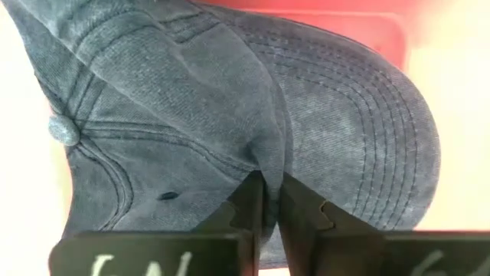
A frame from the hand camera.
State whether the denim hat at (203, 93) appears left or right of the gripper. Easy: left.
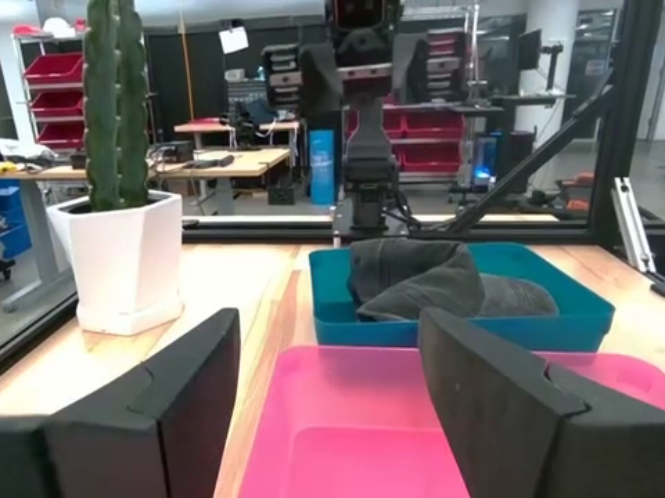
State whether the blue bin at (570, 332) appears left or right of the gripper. Easy: right.
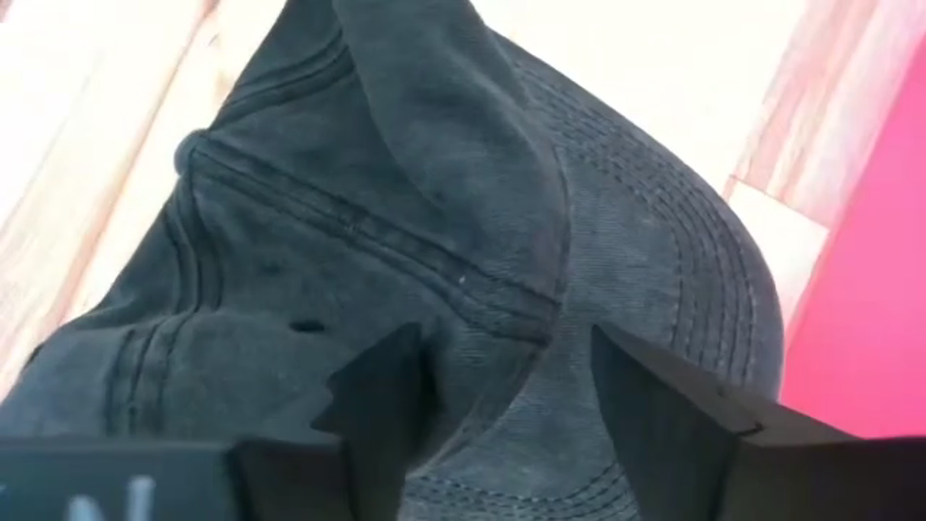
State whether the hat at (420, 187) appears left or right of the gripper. Easy: left.
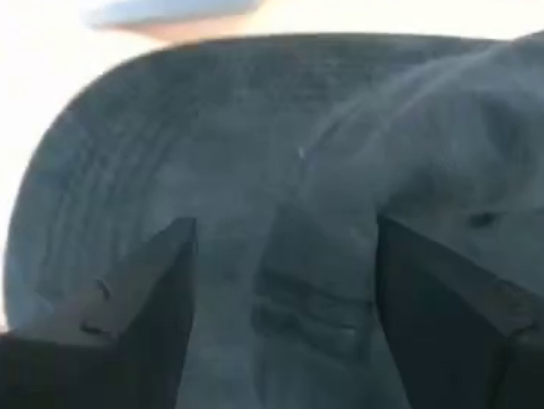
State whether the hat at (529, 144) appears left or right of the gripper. Easy: right.
